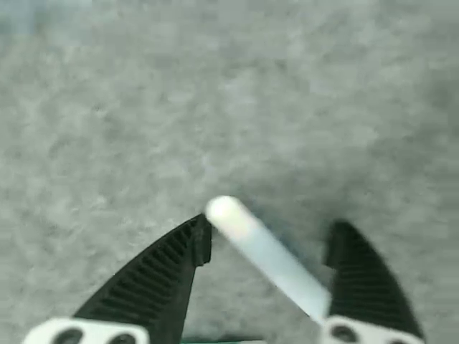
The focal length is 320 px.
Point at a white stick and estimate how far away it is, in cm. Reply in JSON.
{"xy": [267, 256], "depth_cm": 11.5}
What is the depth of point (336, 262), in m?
0.102
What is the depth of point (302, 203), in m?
0.115
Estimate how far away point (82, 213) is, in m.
0.121
